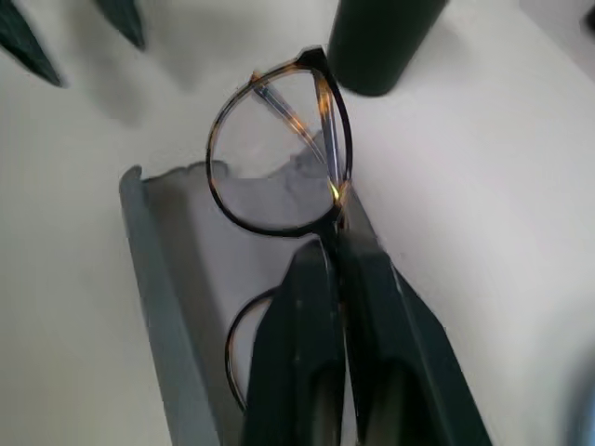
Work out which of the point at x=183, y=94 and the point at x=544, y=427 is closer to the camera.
the point at x=544, y=427
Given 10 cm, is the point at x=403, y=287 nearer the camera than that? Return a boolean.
true
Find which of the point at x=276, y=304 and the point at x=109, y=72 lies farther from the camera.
the point at x=109, y=72
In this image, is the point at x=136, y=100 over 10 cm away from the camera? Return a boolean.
true
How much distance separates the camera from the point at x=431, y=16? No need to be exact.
22 cm
